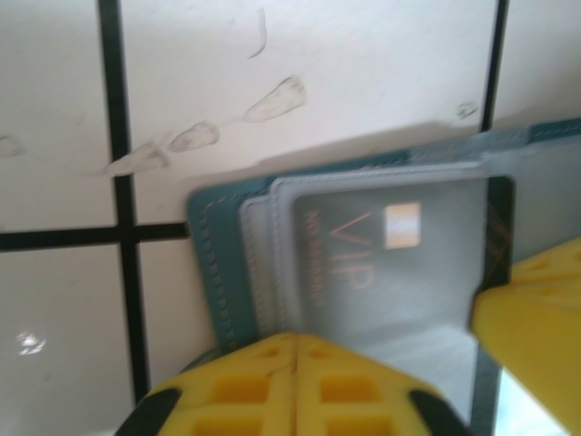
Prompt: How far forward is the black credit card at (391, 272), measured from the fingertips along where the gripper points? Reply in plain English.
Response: About 12 mm, forward only.

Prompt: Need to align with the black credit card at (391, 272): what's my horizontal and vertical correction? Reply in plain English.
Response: That's 26 mm right and 17 mm up.

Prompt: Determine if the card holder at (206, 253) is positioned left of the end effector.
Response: yes

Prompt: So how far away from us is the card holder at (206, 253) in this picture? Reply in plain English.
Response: I'd estimate 83 mm.

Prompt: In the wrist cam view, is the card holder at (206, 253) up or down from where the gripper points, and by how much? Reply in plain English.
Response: About 28 mm up.

